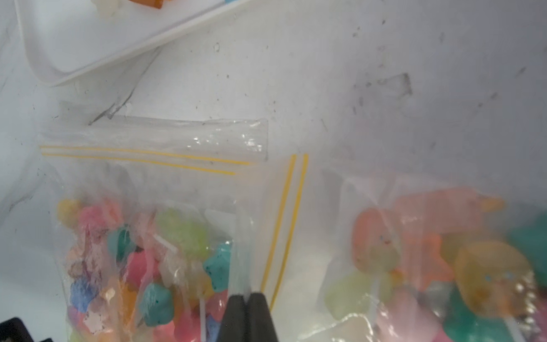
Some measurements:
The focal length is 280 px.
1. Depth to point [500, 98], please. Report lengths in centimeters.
10.8cm.
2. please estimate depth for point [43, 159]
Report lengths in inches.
8.6in.
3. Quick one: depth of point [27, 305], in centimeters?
26.1cm.
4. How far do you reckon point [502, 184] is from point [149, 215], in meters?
0.175m.
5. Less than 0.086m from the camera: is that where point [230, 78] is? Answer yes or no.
No.
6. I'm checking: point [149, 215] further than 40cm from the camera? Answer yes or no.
No.
